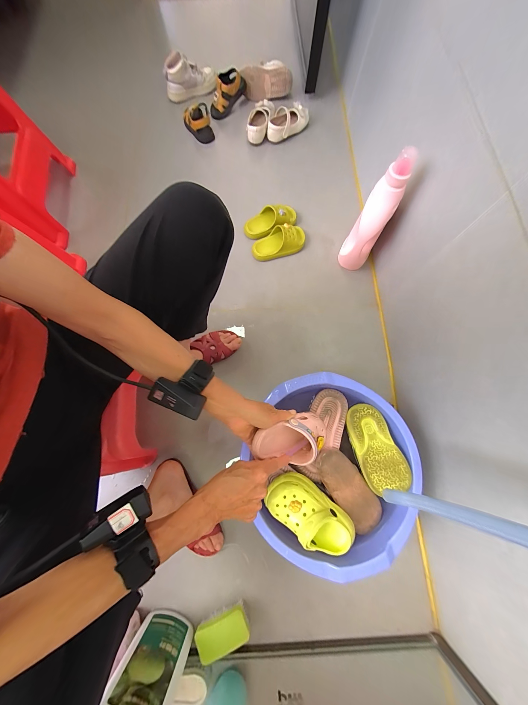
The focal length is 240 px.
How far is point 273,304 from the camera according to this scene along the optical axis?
28.51 inches

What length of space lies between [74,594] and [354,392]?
49.4 cm

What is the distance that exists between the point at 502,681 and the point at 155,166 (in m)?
2.060

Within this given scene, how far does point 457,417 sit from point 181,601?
2.366ft

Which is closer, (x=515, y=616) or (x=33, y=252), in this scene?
(x=33, y=252)

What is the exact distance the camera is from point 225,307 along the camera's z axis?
709 mm

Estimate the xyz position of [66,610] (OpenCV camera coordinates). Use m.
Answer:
(-0.186, 0.243, 0.223)

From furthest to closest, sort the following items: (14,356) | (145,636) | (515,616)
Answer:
(145,636) → (515,616) → (14,356)

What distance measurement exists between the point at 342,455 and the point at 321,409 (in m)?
0.098

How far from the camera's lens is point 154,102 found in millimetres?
1135

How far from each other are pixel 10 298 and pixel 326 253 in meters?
0.741

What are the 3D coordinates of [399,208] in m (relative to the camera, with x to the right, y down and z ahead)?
(0.346, -0.366, 0.601)

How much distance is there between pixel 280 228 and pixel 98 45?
1.403 meters

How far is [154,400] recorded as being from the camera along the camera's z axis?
30.5 centimetres

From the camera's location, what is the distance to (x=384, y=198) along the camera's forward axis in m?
0.543

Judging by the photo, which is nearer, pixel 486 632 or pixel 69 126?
pixel 486 632

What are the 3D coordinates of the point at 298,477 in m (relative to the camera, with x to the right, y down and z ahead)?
(0.067, 0.243, 0.460)

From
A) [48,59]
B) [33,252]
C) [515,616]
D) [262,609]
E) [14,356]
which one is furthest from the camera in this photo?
[48,59]

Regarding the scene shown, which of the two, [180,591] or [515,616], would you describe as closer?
[515,616]

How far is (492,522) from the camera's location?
9.98 inches

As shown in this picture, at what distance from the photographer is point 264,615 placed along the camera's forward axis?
1.745ft

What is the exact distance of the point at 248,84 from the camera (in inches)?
34.77

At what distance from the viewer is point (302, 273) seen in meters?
0.752
